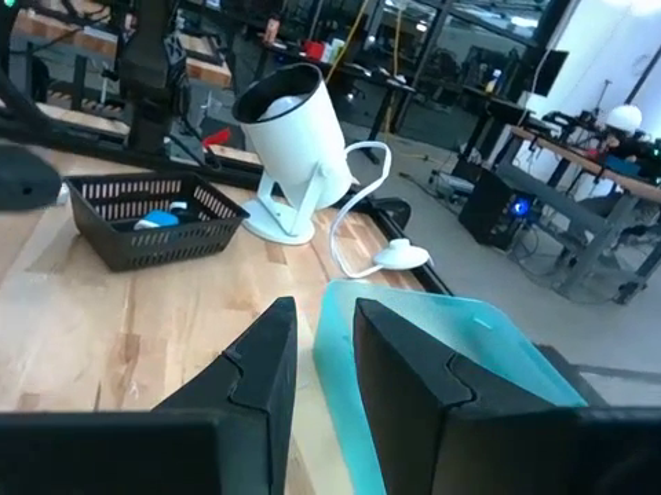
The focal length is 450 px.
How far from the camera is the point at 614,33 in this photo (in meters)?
3.922

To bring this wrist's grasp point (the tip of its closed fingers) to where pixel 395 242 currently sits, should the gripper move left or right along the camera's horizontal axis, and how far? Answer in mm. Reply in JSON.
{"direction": "right", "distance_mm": 81}

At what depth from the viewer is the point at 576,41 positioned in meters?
4.098

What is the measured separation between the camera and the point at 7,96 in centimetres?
50.8

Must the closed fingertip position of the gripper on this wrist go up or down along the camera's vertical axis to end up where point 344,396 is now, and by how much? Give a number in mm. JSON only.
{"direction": "down", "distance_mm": 89}

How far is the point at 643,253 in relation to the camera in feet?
10.663

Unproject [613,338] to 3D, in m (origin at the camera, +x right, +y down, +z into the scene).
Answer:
(1.580, 0.514, 2.646)

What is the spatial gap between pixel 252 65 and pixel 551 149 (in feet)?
7.750

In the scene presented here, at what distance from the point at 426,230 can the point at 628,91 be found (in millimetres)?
2195

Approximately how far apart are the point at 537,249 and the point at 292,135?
345.4 centimetres

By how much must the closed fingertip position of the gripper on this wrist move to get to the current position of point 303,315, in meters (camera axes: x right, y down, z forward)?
(-0.028, 0.048, 0.325)

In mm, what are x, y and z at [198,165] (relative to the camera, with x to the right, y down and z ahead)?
(-188, -117, 624)

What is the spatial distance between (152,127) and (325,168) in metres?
0.257

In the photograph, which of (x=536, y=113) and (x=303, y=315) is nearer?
(x=303, y=315)

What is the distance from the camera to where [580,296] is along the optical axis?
306.4 cm

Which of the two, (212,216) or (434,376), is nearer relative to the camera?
(434,376)

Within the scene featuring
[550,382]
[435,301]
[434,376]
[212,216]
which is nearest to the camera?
[434,376]

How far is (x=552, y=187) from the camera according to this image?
332.8 centimetres

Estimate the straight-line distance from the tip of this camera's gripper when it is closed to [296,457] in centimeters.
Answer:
22.1

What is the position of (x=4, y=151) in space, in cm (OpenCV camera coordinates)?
(-18.8, -5.5, 24.0)

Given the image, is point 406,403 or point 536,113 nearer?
point 406,403

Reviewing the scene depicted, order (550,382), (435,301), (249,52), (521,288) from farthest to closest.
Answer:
(249,52), (521,288), (435,301), (550,382)

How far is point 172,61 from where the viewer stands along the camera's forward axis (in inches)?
21.07

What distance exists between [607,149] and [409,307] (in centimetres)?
331.1

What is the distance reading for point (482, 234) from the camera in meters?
3.383

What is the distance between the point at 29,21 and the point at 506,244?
312.7 cm

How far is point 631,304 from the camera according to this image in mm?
3201
